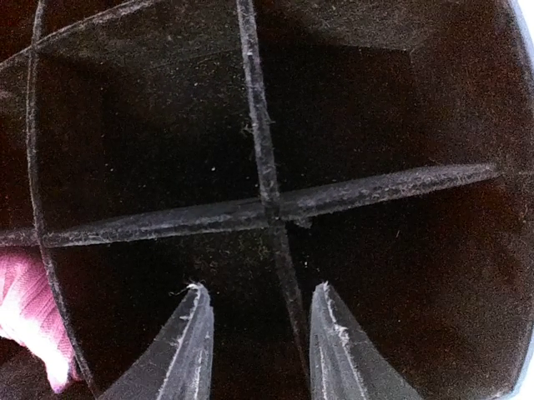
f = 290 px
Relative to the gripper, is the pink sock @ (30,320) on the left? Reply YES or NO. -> YES
